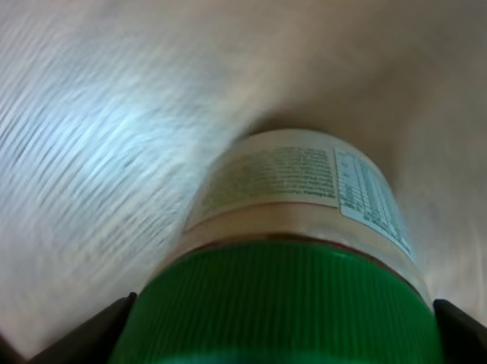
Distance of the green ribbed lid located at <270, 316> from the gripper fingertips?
approximately 39 mm
